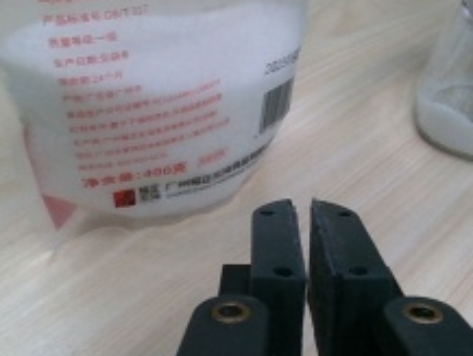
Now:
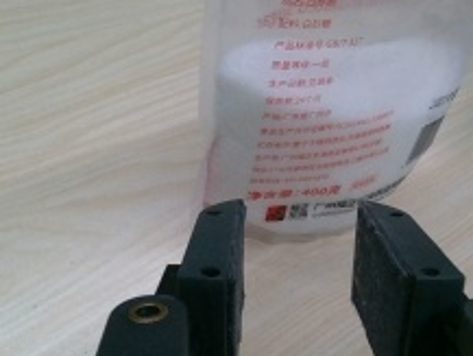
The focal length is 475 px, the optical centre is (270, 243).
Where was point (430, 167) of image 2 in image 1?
[307, 132]
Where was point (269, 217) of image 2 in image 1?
[118, 202]
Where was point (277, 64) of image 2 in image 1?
[55, 41]
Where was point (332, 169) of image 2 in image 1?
[167, 146]
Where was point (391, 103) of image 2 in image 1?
[213, 72]
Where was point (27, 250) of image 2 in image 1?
out of view
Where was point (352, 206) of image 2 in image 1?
[208, 183]
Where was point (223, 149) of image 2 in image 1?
[36, 138]
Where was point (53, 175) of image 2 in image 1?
out of view
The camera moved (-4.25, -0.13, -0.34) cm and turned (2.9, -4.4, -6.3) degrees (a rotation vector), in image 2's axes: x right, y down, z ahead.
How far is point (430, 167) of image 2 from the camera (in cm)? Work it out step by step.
Match in image 1: (307, 132)
Lens distortion: small
With the camera's turn undone = (307, 132) rotated by (-2.9, 4.4, 6.3) degrees = (354, 163)
Parallax in x = 354 - 430 = -76 px
Pixels from centre = 354 - 270 = 84 px
Depth = (focal length * move right - pixels from centre * move ahead) / parallax = (475 * (-4.25) - 84 * (-0.34)) / (-76) = (-2018.75 - (-28.56)) / (-76) = -1990.19 / (-76) = 26.2 cm
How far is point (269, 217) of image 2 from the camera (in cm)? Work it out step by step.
Match in image 1: (118, 202)
Lens distortion: small
With the camera's turn undone = (118, 202) rotated by (-2.9, 4.4, 6.3) degrees = (162, 213)
Parallax in x = 162 - 269 = -107 px
Pixels from centre = 162 - 270 = -108 px
Depth = (focal length * move right - pixels from centre * move ahead) / parallax = (475 * (-4.25) - (-108) * (-0.34)) / (-107) = (-2018.75 - 36.72) / (-107) = -2055.47 / (-107) = 19.2 cm
